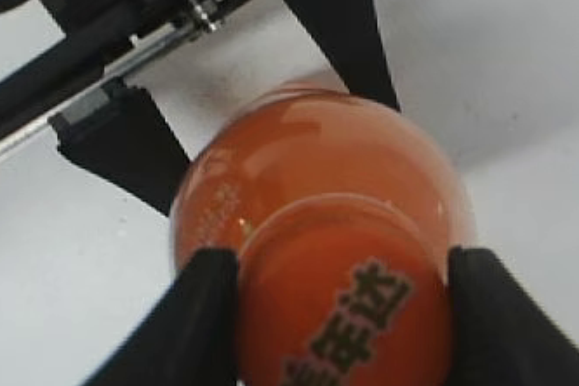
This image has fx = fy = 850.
- my fingertips and the orange cap, less than 4 centimeters apart?
- Yes.
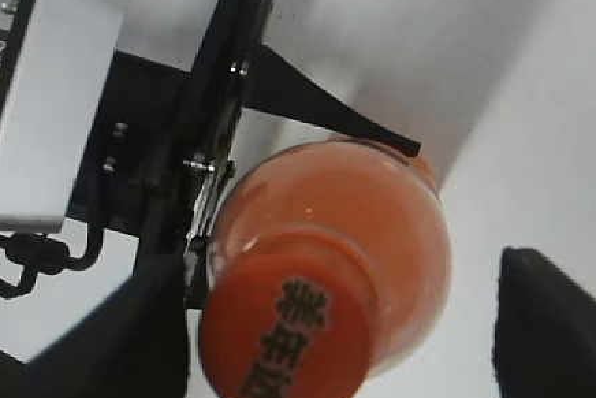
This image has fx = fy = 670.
- my fingertips and the cap located at (x=289, y=337), less than 4.9 centimeters apart?
- Yes.
